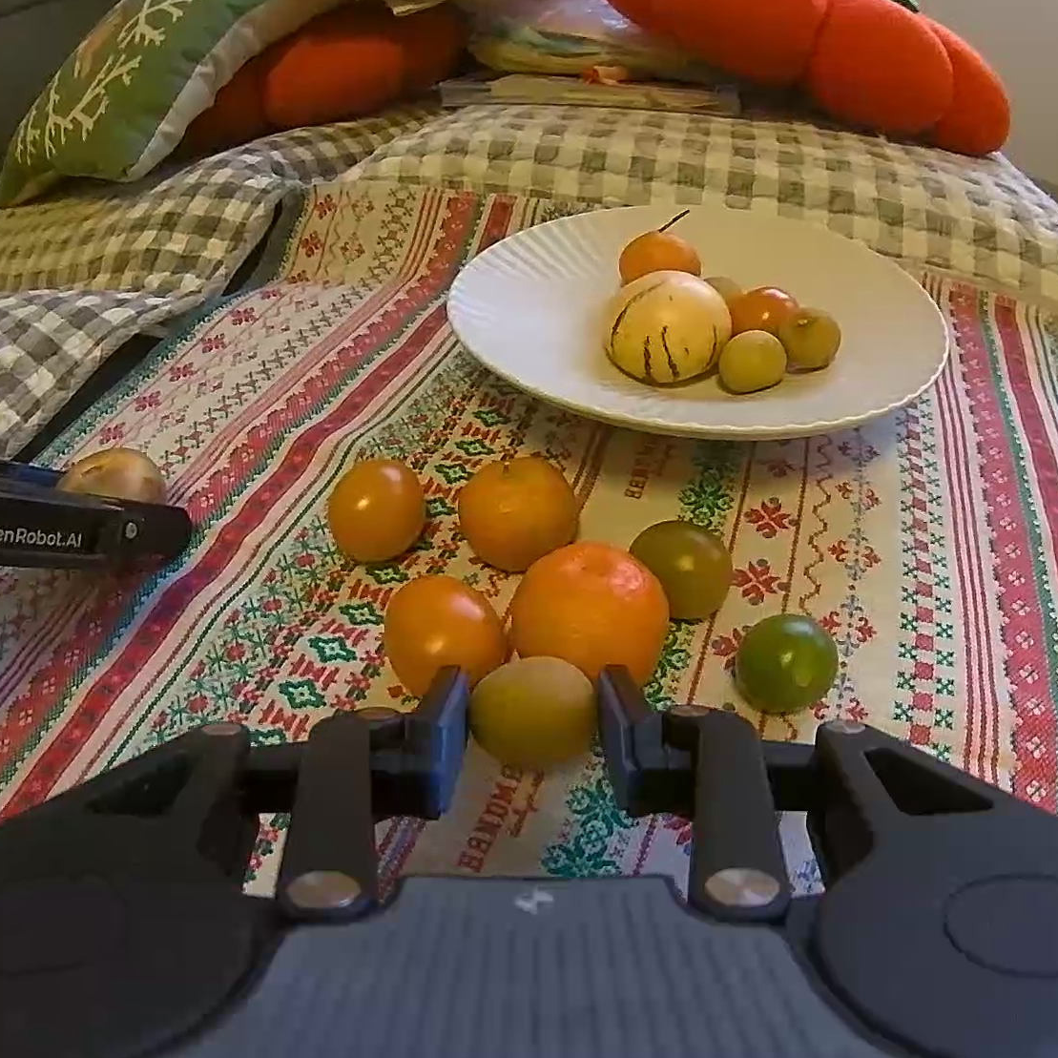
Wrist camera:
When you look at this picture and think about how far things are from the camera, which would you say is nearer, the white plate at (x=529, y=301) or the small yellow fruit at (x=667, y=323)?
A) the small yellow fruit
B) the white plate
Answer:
A
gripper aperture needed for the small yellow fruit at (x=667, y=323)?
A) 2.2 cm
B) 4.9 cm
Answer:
B
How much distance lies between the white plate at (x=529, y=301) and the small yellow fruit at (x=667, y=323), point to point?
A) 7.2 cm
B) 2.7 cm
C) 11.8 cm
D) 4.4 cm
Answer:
A
